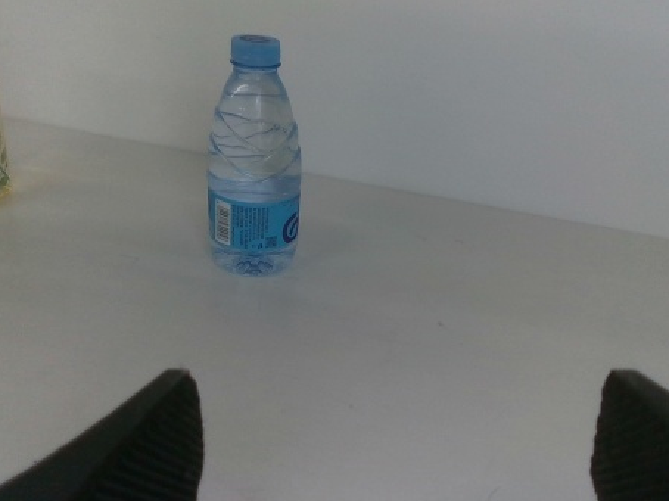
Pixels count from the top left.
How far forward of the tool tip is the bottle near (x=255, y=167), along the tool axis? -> approximately 329 mm
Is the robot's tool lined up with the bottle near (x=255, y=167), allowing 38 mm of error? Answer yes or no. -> no
